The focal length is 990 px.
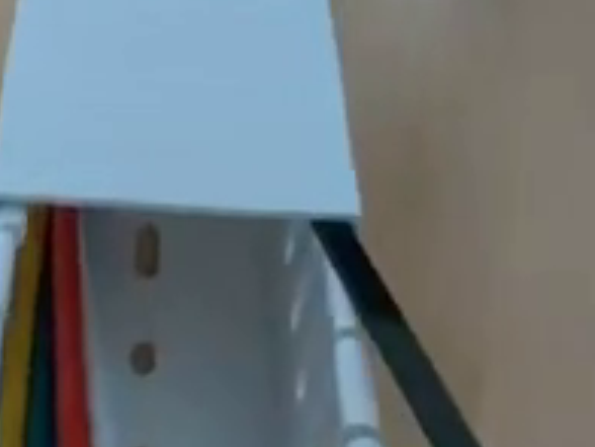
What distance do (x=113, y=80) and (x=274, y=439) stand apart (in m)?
0.059

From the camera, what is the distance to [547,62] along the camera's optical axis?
0.818 ft

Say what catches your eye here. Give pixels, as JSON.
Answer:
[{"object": "thin black strip", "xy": [402, 366]}]

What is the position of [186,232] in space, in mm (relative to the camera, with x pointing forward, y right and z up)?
(175, -20, -2)

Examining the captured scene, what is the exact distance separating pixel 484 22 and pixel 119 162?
0.150 m

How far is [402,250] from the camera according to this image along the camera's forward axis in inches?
7.84

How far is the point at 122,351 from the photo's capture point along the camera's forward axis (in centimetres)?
15.6

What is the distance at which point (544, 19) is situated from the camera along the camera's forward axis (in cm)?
26.1

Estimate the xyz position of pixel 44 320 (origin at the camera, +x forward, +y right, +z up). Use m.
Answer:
(0.135, -0.036, -0.014)

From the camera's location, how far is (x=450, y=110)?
23.1cm

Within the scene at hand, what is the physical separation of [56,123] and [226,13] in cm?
3.5

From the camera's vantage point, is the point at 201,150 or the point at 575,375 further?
the point at 575,375

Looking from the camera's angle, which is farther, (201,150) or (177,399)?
(177,399)

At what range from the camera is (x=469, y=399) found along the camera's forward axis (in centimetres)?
17.7

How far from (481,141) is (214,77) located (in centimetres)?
9.8

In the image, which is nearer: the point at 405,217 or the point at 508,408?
the point at 508,408

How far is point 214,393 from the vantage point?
0.510 ft

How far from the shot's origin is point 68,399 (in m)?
0.135
